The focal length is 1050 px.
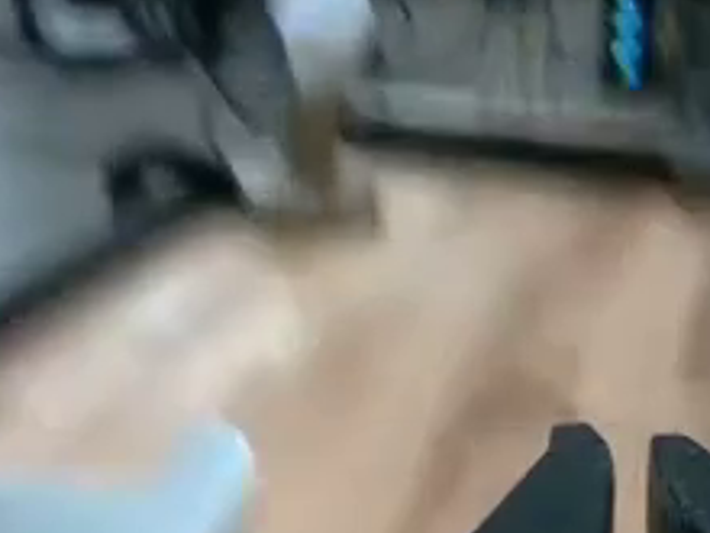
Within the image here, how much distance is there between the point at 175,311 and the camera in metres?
0.564

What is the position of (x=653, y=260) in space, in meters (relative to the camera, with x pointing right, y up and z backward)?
(0.180, 0.004, -0.610)

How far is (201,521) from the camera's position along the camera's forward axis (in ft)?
1.074

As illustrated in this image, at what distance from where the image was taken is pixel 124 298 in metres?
0.577

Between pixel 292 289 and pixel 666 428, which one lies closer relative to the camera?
pixel 666 428

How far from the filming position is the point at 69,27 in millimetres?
3731

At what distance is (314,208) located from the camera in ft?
2.240

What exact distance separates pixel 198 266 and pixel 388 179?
0.564 feet

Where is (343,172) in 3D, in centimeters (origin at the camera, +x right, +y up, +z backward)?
(-0.4, 6.4, -74.0)

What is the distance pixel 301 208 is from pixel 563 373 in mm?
244

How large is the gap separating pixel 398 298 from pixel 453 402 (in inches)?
4.10

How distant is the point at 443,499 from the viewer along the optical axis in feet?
1.368

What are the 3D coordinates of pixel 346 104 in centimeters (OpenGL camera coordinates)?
(-0.2, 10.5, -69.9)

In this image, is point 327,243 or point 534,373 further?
point 327,243

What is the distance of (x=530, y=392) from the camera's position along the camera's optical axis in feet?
1.585

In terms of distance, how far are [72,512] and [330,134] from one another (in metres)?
0.403

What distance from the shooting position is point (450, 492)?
1.380 ft

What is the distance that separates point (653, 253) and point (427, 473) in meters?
0.254

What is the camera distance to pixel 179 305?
1.875 ft

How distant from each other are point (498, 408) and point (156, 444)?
0.486 feet
